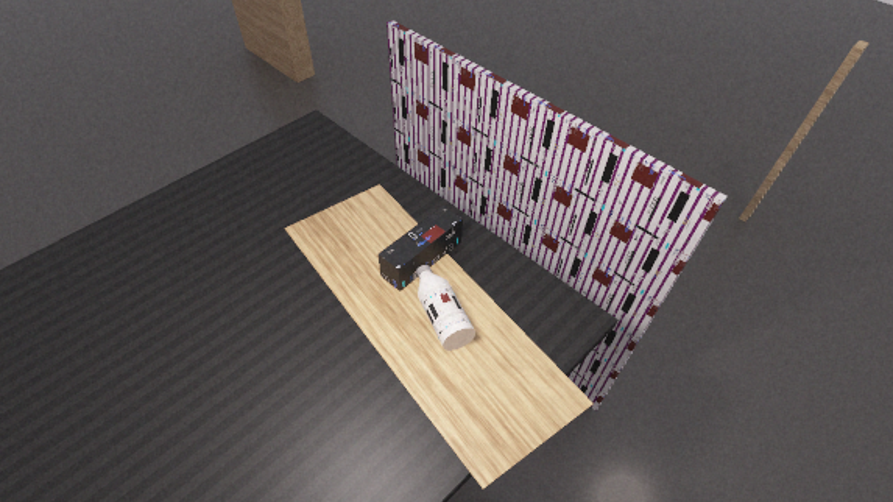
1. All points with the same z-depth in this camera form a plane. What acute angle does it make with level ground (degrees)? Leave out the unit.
42
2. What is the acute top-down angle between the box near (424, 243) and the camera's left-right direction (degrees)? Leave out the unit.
48
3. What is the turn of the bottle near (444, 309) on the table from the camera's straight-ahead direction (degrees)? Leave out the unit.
25
